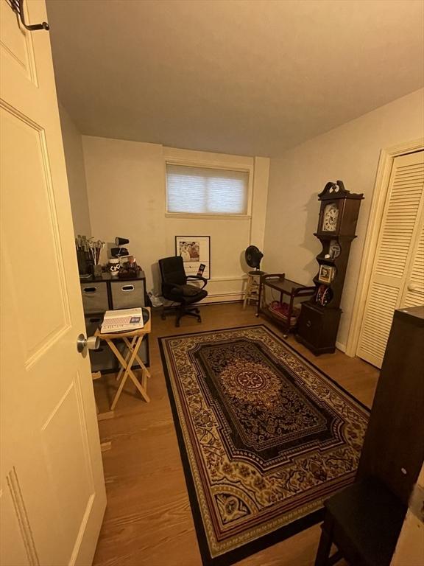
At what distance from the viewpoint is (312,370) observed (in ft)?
7.98

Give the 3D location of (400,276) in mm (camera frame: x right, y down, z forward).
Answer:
(1832, -61, 2219)

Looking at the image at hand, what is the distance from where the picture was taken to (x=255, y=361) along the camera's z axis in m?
2.55

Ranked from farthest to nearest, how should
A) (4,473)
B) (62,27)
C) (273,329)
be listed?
(273,329), (62,27), (4,473)

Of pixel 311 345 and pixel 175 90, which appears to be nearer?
pixel 175 90

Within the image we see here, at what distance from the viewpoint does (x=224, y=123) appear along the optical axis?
2688 mm

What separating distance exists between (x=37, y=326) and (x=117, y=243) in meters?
2.61

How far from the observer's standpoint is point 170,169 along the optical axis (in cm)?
373

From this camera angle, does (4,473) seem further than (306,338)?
No

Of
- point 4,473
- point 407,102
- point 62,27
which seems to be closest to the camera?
point 4,473

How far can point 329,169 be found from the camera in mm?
2861

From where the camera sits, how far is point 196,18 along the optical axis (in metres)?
1.35

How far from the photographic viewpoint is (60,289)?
792 mm

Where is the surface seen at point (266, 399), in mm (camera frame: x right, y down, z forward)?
(476, 1026, 2010)

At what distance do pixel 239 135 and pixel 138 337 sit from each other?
9.31 feet

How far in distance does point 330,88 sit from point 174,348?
117 inches

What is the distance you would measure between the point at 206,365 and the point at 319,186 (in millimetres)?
2687

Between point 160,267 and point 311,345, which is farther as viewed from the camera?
point 160,267

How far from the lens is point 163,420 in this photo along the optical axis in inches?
70.4

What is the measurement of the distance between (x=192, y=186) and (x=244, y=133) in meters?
1.23

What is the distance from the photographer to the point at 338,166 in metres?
2.74

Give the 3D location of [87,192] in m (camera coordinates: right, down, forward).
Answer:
(-1.80, -1.30, 3.30)

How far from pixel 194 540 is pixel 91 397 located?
2.84 feet
